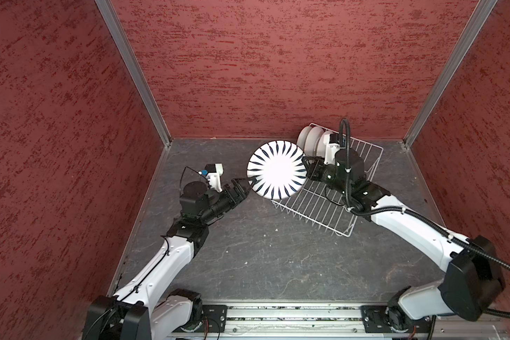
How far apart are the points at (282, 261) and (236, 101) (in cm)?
68.4
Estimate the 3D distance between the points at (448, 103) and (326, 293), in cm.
87.6
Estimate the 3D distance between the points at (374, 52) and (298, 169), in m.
0.540
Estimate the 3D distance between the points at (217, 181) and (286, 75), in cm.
53.0
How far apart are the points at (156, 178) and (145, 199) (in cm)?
11.1
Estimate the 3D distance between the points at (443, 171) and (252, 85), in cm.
86.0
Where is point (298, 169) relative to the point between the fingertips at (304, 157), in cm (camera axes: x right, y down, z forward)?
-1.7, 3.8, 0.0
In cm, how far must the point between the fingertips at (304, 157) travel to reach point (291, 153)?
4.9
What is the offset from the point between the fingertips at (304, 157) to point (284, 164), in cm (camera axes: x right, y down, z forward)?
-6.2, 2.2, 2.2
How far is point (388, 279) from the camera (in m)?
0.838
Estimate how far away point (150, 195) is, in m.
1.087
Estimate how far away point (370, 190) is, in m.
0.618
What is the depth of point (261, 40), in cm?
89.9
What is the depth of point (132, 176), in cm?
99.5
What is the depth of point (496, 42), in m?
0.797
